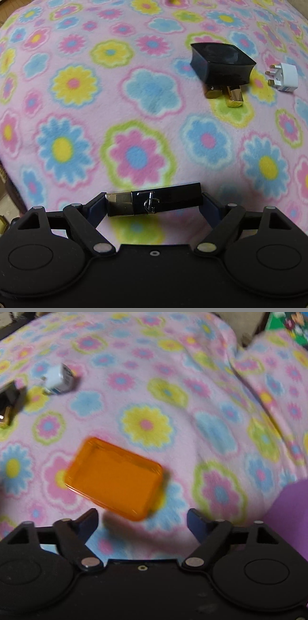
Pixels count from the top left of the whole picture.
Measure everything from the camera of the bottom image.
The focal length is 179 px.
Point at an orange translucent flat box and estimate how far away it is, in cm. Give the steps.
Position in the image: (113, 477)
Opposite edges: (74, 458), (159, 499)
Span in the image = sqrt((159 - 74)^2 + (499 - 458)^2) = 94 px
Physical span: about 9.8 cm
Depth = focal length * physical span / span in the image = 179 * 9.8 / 94 = 18.7 cm
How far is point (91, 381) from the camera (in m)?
0.23
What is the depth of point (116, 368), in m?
0.24
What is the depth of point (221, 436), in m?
0.20
